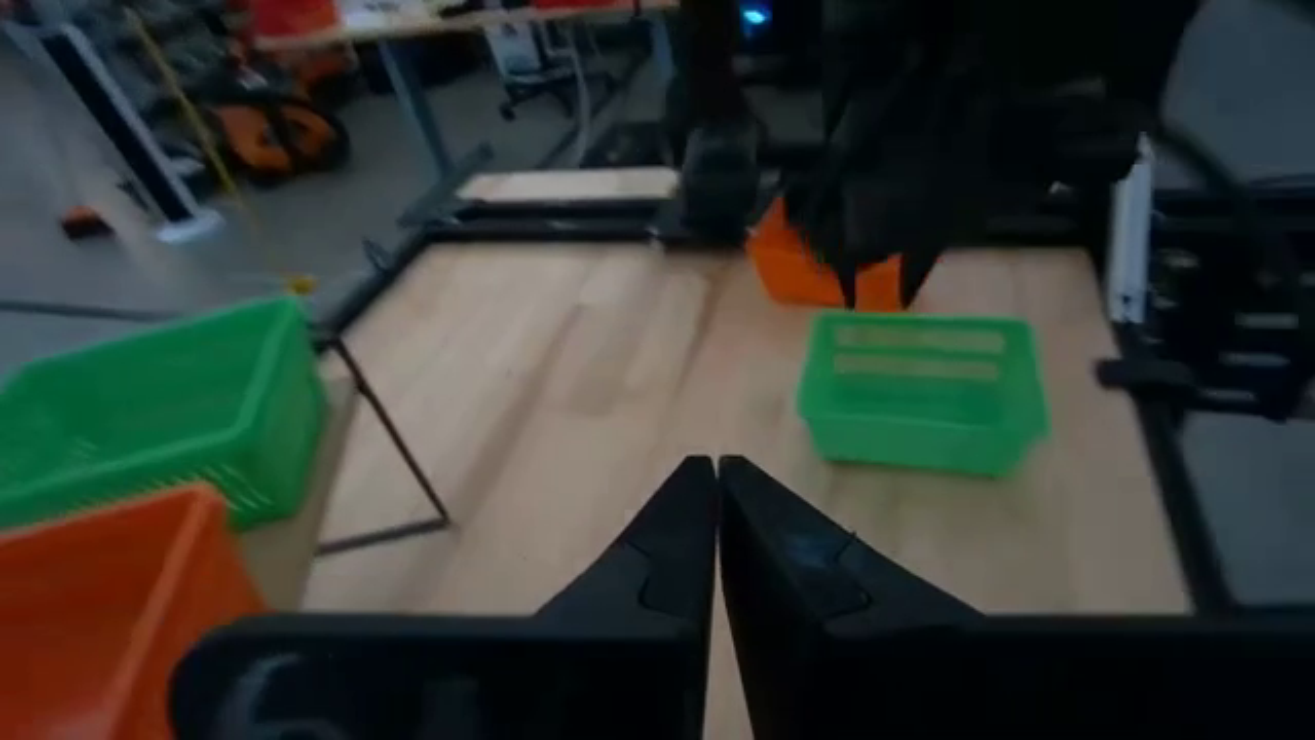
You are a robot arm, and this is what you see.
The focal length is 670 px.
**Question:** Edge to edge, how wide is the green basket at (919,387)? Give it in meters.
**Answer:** Around 0.159 m.

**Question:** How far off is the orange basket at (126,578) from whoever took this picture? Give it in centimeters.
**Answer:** Around 26.9 cm.

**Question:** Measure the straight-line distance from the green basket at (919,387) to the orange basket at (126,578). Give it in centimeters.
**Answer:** Around 49.6 cm.

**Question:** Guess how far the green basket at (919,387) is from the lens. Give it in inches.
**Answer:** Around 20.5 in.

